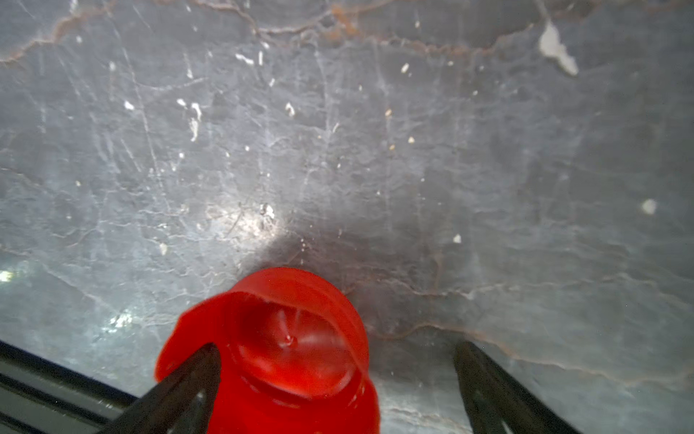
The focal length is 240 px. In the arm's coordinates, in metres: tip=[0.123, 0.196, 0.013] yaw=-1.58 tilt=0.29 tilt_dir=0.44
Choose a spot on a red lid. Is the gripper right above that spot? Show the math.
Red lid: at (283, 326)
Where the gripper would land: (341, 351)
Gap right in the image ≈ -0.025 m
Gap up in the image ≈ 0.008 m
Image right, in the arm's axes = (cos(yaw), sin(yaw)) = (cos(-1.58), sin(-1.58)) = (-0.009, -1.000)
Image up, in the arm's axes = (-sin(yaw), cos(yaw)) = (1.000, -0.009)
Move = gap right × image right + gap up × image up = -0.025 × (-0.009, -1.000) + 0.008 × (1.000, -0.009) = (0.008, 0.025) m
Goal = tip + move = (0.123, 0.196) + (0.008, 0.025) = (0.131, 0.221) m
Length of the move = √(0.008² + 0.025²) = 0.026 m
Lined up (within 0.02 m)? 0.026 ≥ 0.02, so no
